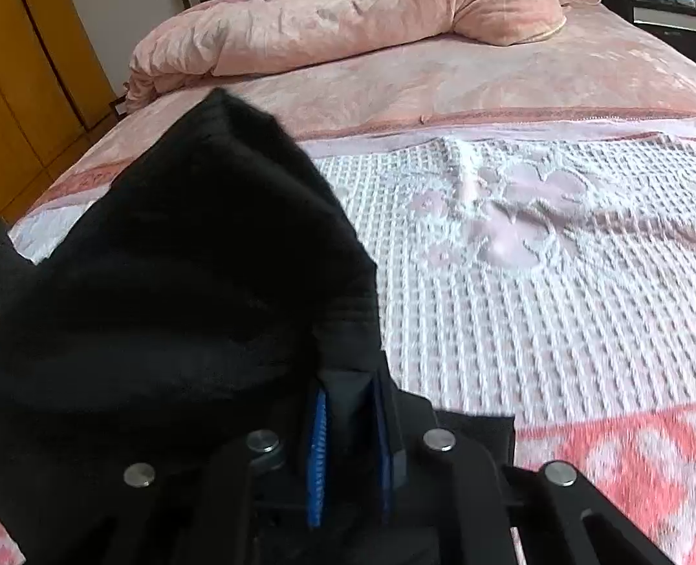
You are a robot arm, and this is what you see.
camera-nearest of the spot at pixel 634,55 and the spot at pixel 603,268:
the spot at pixel 603,268
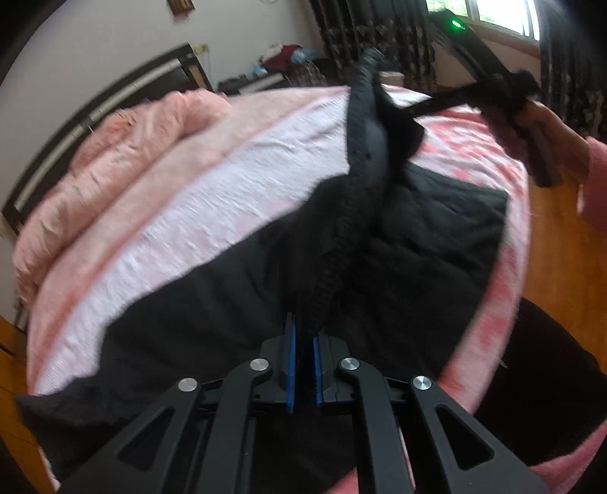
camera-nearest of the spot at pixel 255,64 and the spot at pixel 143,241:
the spot at pixel 143,241
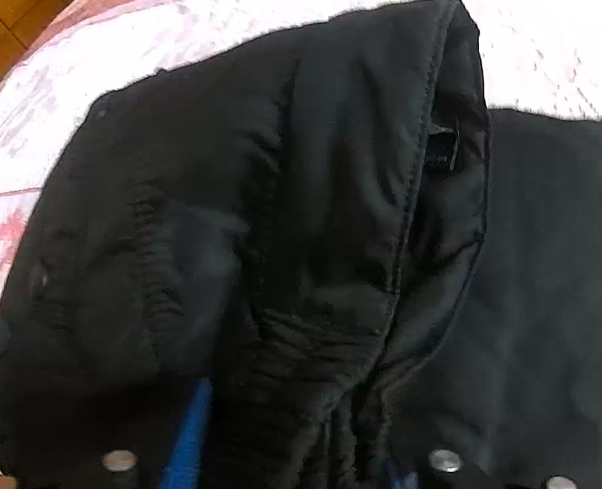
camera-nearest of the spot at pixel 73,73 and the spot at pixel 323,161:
the spot at pixel 323,161
